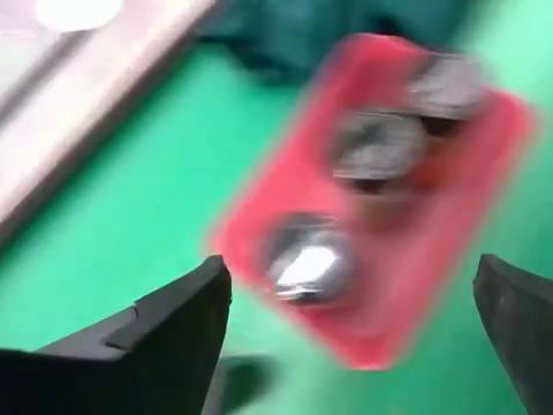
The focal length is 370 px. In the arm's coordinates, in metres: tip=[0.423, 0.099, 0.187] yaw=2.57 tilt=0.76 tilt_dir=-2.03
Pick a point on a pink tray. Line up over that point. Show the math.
Pink tray: at (366, 327)
Going straight down, the gripper lands at: (359, 331)
Offset right in the picture ≈ 0.006 m
Offset up in the picture ≈ 0.002 m
Picture right, in the arm's axes = (cos(yaw), sin(yaw)) = (cos(2.57), sin(2.57)) = (-0.841, 0.541)
Picture up, in the arm's axes = (-sin(yaw), cos(yaw)) = (-0.541, -0.841)
Move = offset right × picture right + offset up × picture up = 0.006 × (-0.841, 0.541) + 0.002 × (-0.541, -0.841) = (-0.006, 0.002) m
New position = tip + move = (0.423, 0.099) + (-0.006, 0.002) = (0.417, 0.101) m
Distance to move = √((-0.006)² + 0.002²) = 0.006 m
Already lined up (within 0.02 m)? 0.006 < 0.02, so yes
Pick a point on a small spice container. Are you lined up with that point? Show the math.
Small spice container: at (377, 155)
Going straight down, the gripper lands at: (359, 331)
Offset right in the picture ≈ 0.014 m
Offset up in the picture ≈ 0.072 m
Picture right, in the arm's axes = (cos(yaw), sin(yaw)) = (cos(2.57), sin(2.57)) = (-0.841, 0.541)
Picture up, in the arm's axes = (-sin(yaw), cos(yaw)) = (-0.541, -0.841)
Move = offset right × picture right + offset up × picture up = 0.014 × (-0.841, 0.541) + 0.072 × (-0.541, -0.841) = (-0.051, -0.053) m
New position = tip + move = (0.423, 0.099) + (-0.051, -0.053) = (0.372, 0.046) m
Distance to move = √((-0.051)² + (-0.053)²) = 0.074 m
Lined up (within 0.02 m)? 0.074 ≥ 0.02, so no
